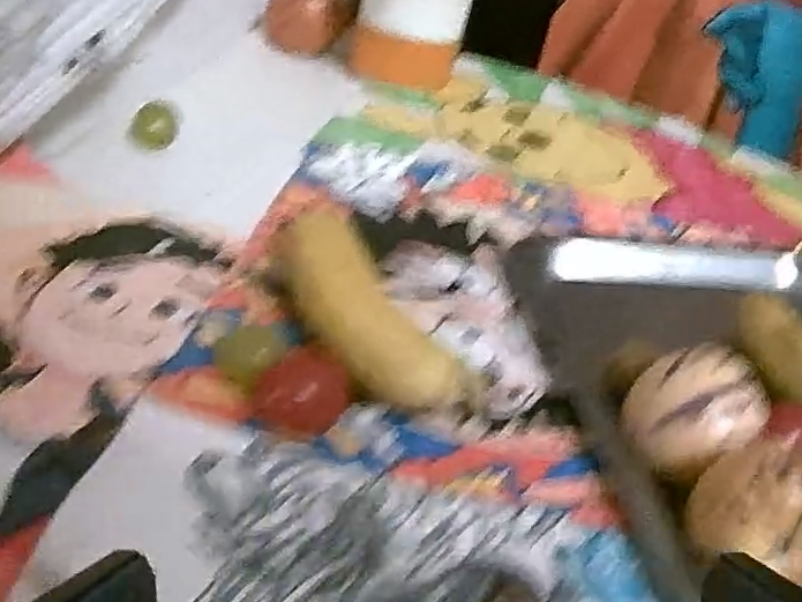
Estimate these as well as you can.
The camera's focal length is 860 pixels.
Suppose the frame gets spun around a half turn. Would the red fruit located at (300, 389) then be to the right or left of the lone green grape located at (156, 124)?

Left.

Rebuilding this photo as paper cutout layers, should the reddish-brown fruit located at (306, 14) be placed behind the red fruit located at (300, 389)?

Yes.

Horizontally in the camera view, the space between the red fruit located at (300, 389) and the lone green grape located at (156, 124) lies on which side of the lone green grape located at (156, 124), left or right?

Right.

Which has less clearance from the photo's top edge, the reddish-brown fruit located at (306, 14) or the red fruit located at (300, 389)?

The reddish-brown fruit.

